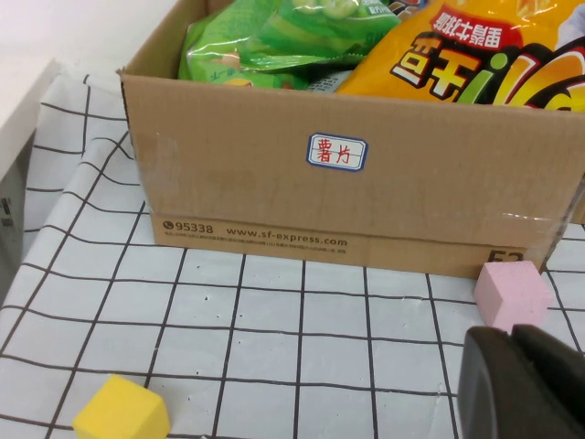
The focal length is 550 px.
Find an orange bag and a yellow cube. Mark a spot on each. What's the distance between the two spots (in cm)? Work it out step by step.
Orange bag: pixel (498, 52), depth ~ 30.5 cm
Yellow cube: pixel (124, 411), depth ~ 28.1 cm
Difference across the image ~ 27.3 cm
Depth difference = 30.5 - 28.1 = 2.4 cm
Total distance = sqrt(difference across the image**2 + depth difference**2) = sqrt(27.3**2 + 2.4**2) = 27.4 cm
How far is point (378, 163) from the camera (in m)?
0.345
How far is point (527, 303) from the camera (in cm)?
35.6
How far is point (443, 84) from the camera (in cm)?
31.8
